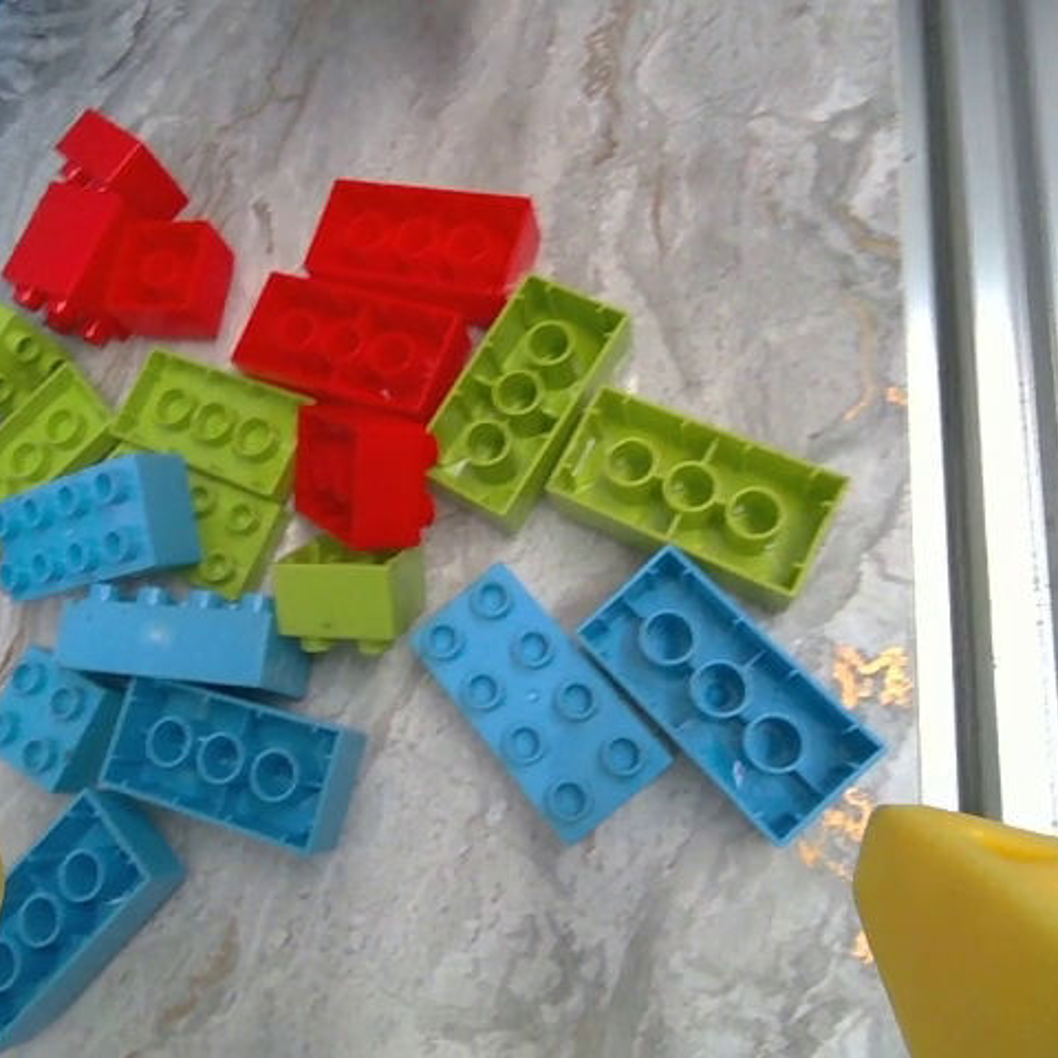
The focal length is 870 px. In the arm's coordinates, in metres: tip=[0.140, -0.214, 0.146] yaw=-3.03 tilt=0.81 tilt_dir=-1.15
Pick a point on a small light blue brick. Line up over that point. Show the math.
Small light blue brick: at (115, 519)
Spot straight below the gripper: (578, 832)
Error right in the picture ≈ -0.118 m
Error up in the picture ≈ 0.081 m
Picture right, in the arm's axes = (cos(yaw), sin(yaw)) = (cos(-3.03), sin(-3.03)) = (-0.994, -0.111)
Picture up, in the arm's axes = (-sin(yaw), cos(yaw)) = (0.111, -0.994)
Move = error right × picture right + error up × picture up = -0.118 × (-0.994, -0.111) + 0.081 × (0.111, -0.994) = (0.126, -0.067) m
New position = tip + move = (0.140, -0.214) + (0.126, -0.067) = (0.266, -0.281) m
Length of the move = √(0.126² + (-0.067)²) = 0.143 m
Lined up before the move (within 0.02 m)? 0.143 ≥ 0.02, so no
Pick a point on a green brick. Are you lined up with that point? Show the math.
Green brick: at (505, 419)
Spot straight below the gripper: (578, 832)
Error right in the picture ≈ -0.013 m
Error up in the picture ≈ 0.105 m
Picture right, in the arm's axes = (cos(yaw), sin(yaw)) = (cos(-3.03), sin(-3.03)) = (-0.994, -0.111)
Picture up, in the arm's axes = (-sin(yaw), cos(yaw)) = (0.111, -0.994)
Move = error right × picture right + error up × picture up = -0.013 × (-0.994, -0.111) + 0.105 × (0.111, -0.994) = (0.025, -0.103) m
New position = tip + move = (0.140, -0.214) + (0.025, -0.103) = (0.165, -0.317) m
Length of the move = √(0.025² + (-0.103)²) = 0.106 m
Lined up (within 0.02 m)? 0.106 ≥ 0.02, so no
